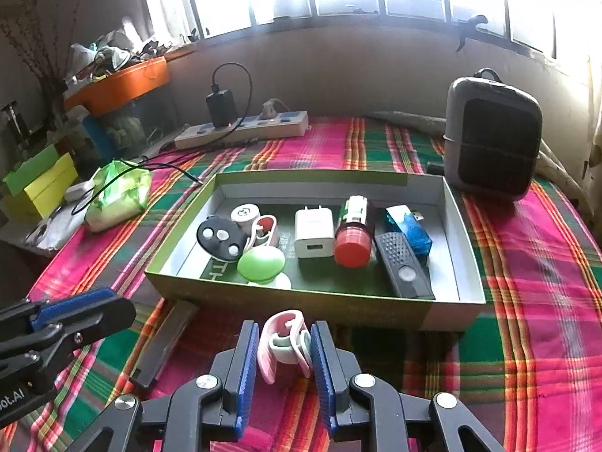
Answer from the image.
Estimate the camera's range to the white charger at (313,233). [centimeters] 21.2 centimeters.
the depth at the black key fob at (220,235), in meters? Approximately 0.220 meters.
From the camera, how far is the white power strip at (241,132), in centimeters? I'd say 43.4 centimeters.
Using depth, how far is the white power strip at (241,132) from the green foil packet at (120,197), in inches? Estimated: 9.3 inches.
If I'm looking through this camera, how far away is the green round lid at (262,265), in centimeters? That's 18.1 centimeters.
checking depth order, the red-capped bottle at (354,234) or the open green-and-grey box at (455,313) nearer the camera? The open green-and-grey box is nearer the lens.
